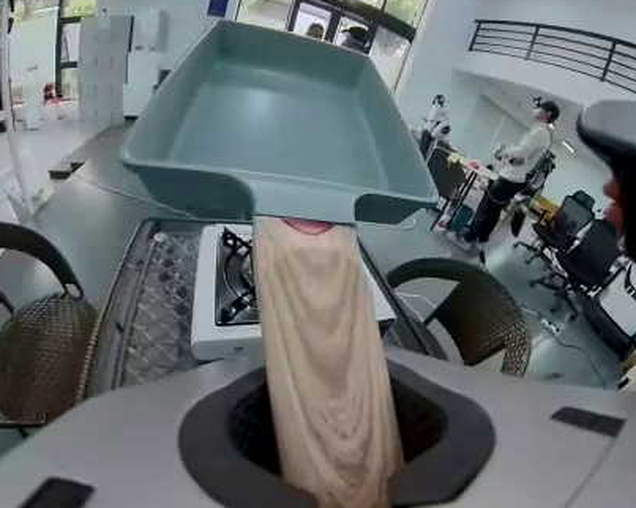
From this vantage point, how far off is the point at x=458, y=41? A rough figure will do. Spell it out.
three hundred forty-eight centimetres
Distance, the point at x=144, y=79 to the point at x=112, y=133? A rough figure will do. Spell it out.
one hundred eight centimetres
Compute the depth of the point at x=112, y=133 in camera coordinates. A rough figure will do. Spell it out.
two hundred forty-eight centimetres
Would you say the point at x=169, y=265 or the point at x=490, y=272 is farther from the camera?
the point at x=490, y=272
